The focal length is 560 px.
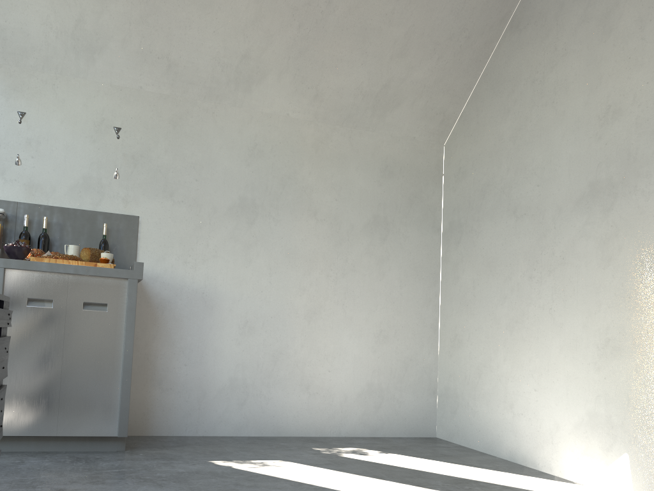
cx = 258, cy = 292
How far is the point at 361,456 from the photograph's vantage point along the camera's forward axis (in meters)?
3.52

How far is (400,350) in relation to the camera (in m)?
4.36

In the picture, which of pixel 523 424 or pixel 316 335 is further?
pixel 316 335

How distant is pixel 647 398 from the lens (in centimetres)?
279

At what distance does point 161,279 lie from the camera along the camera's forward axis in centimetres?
384

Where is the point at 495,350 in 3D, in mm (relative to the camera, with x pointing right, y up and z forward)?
(1632, -394, 3840)

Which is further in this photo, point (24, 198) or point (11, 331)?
point (24, 198)

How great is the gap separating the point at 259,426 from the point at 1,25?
3082 mm

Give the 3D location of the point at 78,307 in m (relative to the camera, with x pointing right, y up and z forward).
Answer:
(-1.01, -0.08, 3.15)

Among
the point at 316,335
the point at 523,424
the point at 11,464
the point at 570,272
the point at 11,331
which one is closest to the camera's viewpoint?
the point at 11,464

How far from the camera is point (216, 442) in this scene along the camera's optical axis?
3.67 m

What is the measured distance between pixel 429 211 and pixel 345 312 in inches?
44.0

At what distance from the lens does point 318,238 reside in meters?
4.20

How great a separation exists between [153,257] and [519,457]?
272 cm

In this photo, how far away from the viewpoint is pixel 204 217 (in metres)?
3.95

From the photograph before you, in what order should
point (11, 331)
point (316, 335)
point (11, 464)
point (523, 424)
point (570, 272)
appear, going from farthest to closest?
point (316, 335) > point (523, 424) > point (570, 272) > point (11, 331) > point (11, 464)

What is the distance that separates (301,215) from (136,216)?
3.97 ft

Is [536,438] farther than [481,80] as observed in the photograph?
No

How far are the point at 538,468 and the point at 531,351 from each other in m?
0.71

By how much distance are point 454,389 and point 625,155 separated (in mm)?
1985

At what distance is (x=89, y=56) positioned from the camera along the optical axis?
366 centimetres

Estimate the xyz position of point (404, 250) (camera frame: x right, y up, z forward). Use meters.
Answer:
(1.16, 0.34, 4.41)

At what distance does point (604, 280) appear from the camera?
3.07m
